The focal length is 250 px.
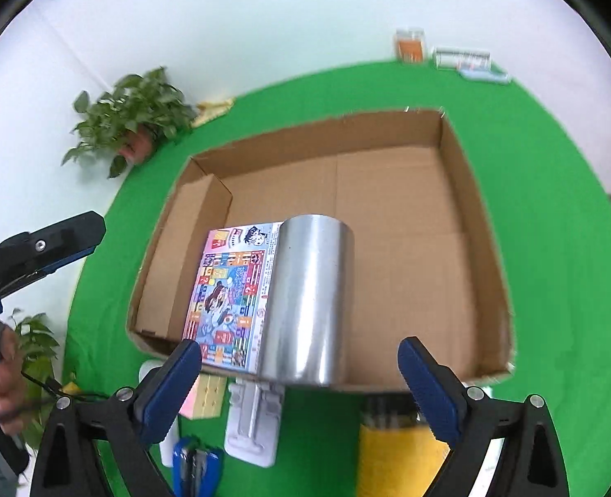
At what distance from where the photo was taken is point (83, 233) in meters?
0.10

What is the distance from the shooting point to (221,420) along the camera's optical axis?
0.25 m

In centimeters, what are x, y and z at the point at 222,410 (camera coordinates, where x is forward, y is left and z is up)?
(25.2, 10.2, -19.9)

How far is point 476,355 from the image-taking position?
20.5 centimetres

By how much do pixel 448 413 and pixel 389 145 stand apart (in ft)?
1.31

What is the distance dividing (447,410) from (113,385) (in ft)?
1.73

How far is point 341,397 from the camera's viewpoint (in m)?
0.23

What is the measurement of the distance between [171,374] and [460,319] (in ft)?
0.89

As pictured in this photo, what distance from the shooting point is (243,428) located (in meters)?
0.23

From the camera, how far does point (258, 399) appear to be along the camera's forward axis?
0.24 meters

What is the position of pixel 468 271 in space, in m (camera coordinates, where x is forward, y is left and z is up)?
(0.252, -0.192, -0.024)

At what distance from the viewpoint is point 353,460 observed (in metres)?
0.19

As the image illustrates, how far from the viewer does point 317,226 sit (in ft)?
0.81

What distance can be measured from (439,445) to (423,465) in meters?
0.02

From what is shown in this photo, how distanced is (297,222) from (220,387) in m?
0.22

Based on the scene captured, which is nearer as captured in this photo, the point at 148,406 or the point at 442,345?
the point at 148,406

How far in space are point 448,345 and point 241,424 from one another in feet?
0.81

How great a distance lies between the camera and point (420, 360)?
86mm

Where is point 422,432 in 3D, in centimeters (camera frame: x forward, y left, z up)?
(14.0, -9.2, -13.9)
